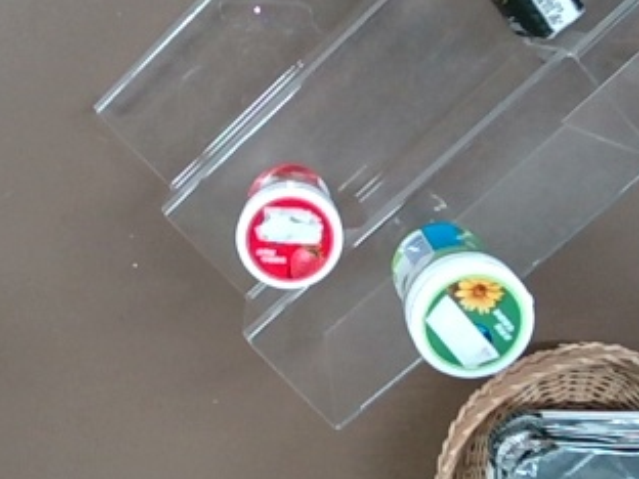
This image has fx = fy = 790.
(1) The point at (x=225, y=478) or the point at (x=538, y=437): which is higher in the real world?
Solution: the point at (x=538, y=437)
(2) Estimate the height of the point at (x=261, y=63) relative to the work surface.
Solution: around 0.0 inches
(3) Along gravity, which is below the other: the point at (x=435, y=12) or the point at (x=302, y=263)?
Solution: the point at (x=435, y=12)
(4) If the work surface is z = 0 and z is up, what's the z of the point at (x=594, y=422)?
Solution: around 2.8 inches
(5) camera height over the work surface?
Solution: around 22.3 inches
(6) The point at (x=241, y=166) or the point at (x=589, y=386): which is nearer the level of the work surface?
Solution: the point at (x=589, y=386)
